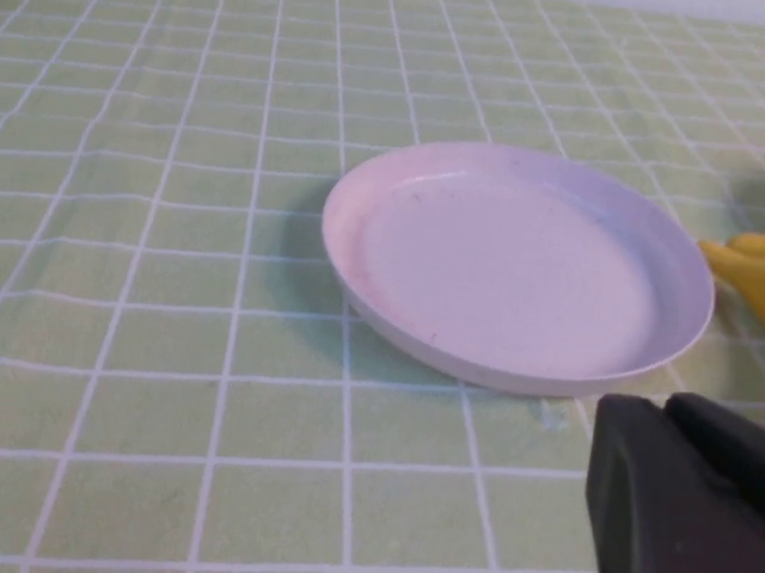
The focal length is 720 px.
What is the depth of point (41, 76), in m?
0.467
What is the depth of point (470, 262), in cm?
35.9
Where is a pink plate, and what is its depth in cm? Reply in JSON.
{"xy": [383, 215], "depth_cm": 38.1}
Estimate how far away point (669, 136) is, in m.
0.496
